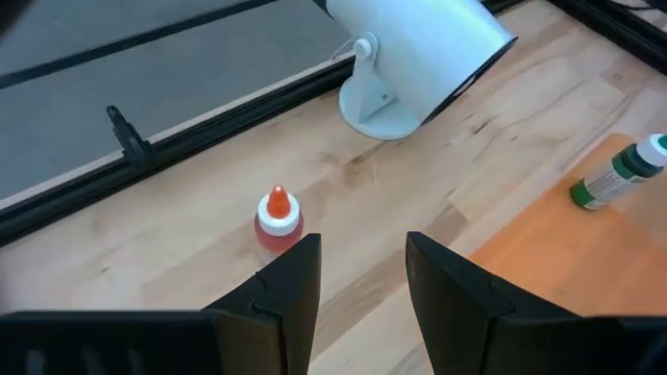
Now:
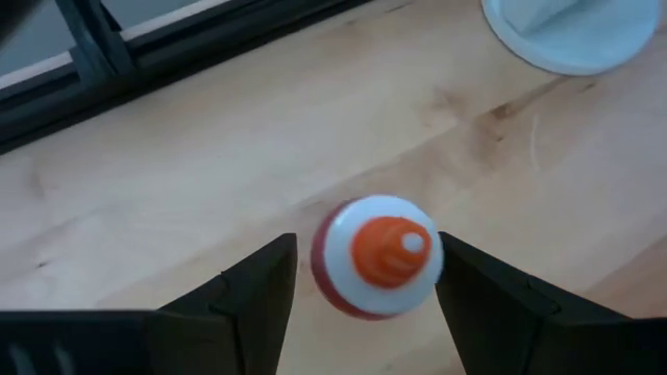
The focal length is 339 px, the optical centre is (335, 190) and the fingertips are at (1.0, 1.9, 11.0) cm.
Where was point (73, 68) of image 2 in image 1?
[125, 158]
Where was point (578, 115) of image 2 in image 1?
[396, 158]
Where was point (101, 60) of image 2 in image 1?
[141, 153]
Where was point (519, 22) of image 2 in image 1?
[356, 116]
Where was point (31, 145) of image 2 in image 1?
[94, 204]
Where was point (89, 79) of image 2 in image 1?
[134, 164]
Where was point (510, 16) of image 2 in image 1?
[351, 113]
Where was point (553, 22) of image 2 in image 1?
[375, 114]
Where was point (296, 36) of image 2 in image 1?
[244, 134]
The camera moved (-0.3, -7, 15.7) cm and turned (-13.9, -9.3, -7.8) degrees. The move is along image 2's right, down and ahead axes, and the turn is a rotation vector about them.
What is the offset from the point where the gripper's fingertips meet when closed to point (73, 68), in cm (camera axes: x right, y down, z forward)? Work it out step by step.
Same point in image 1: (125, 158)
Lens distortion: small
Without the rotation = (125, 158) rotated by (13.9, 9.3, 7.8) degrees = (196, 53)
Disparity in x = 196 − 73 = 123 px
Pixels from centre = 196 − 335 = -139 px
Depth = (focal length × move right − pixels from centre × move ahead) / disparity = (339 × (-0.3) − (-139) × 15.7) / 123 = (-101.7 − (-2182.3)) / 123 = 2080.6 / 123 = 16.9 cm
Right of the camera ≈ -13.3 cm
Down from the camera ≈ -6.2 cm
Offset = (right, down, depth) − fingertips = (-13.3, -6.2, 16.9) − (1.0, 1.9, 11.0) = (-14.3, -8.1, 5.9) cm
Between the fingers? no
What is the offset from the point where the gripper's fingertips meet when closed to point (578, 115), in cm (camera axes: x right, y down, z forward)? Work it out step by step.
Same point in image 1: (396, 158)
Lens distortion: small
Without the rotation = (396, 158) rotated by (13.9, 9.3, 7.8) degrees = (470, 82)
Disparity in x = 470 − 578 = -108 px
Pixels from centre = 470 − 335 = 135 px
Depth = (focal length × move right − pixels from centre × move ahead) / disparity = (339 × (-0.3) − 135 × 15.7) / (-108) = (-101.7 − 2119.5) / (-108) = -2221.2 / (-108) = 20.6 cm
Right of the camera ≈ 15.0 cm
Down from the camera ≈ -4.7 cm
Offset = (right, down, depth) − fingertips = (15.0, -4.7, 20.6) − (1.0, 1.9, 11.0) = (14.0, -6.6, 9.6) cm
Between the fingers? no
